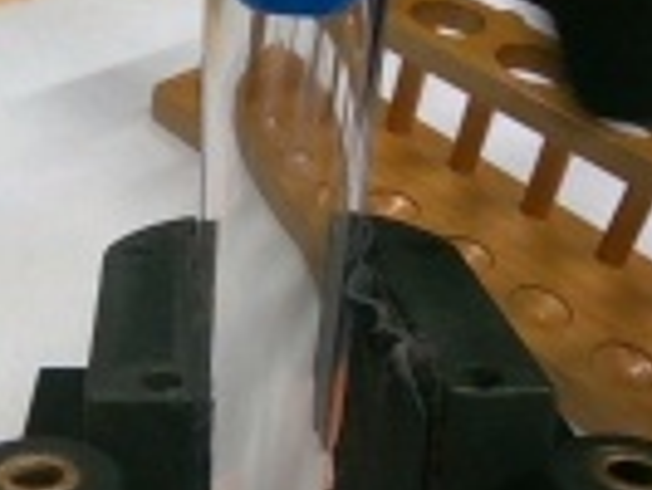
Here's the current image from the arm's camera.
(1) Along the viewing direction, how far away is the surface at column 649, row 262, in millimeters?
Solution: About 362 millimeters from the camera.
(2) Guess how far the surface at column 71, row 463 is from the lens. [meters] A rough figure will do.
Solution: Close to 0.07 meters.
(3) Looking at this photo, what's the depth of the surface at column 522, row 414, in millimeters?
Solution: It's roughly 76 millimeters from the lens.
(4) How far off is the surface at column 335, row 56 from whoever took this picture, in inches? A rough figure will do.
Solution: About 3 inches.
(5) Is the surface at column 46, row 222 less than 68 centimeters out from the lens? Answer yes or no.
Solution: yes
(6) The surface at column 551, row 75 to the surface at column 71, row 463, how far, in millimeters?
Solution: Looks like 253 millimeters.
